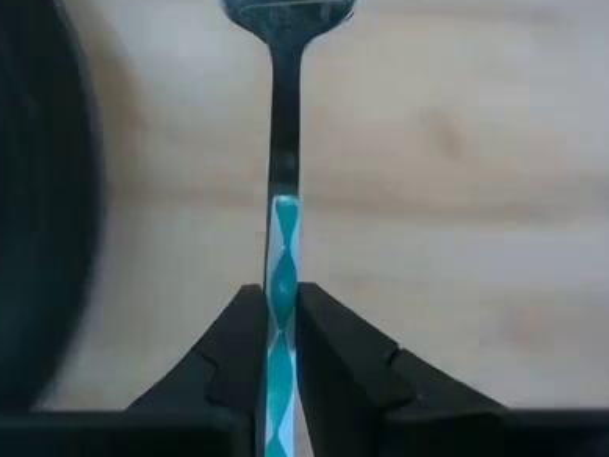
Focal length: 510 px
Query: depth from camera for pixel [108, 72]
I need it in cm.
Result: approximately 17.2 centimetres
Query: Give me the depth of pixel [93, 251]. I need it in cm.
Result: approximately 17.4 centimetres
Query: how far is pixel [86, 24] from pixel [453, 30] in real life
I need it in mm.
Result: approximately 131 millimetres
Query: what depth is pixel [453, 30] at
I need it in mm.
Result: approximately 189 millimetres
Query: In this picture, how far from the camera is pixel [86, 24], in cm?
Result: approximately 16.7 centimetres
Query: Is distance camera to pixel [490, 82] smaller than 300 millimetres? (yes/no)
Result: yes
